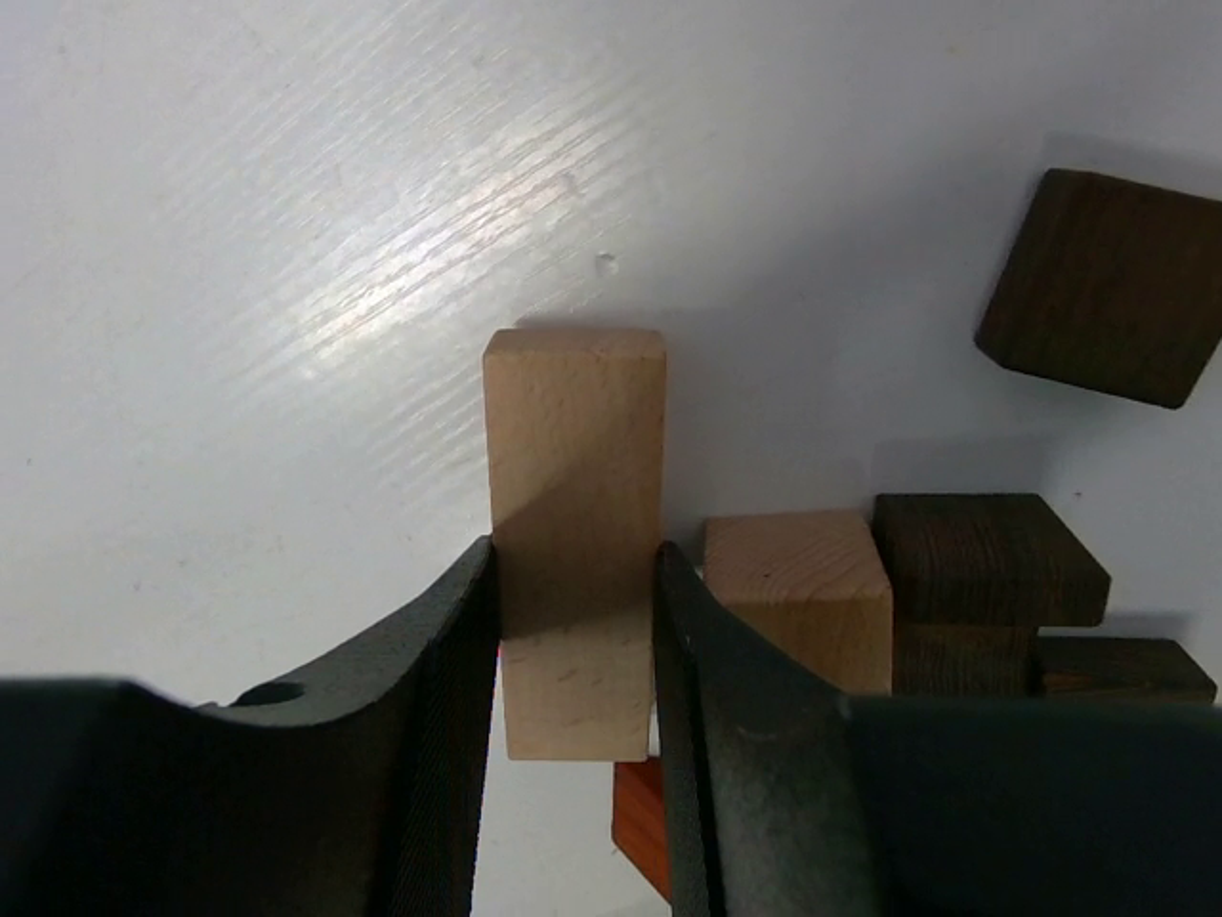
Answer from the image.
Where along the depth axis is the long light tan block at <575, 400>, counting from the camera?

Close to 12.4 centimetres.

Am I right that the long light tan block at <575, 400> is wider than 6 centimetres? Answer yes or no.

no

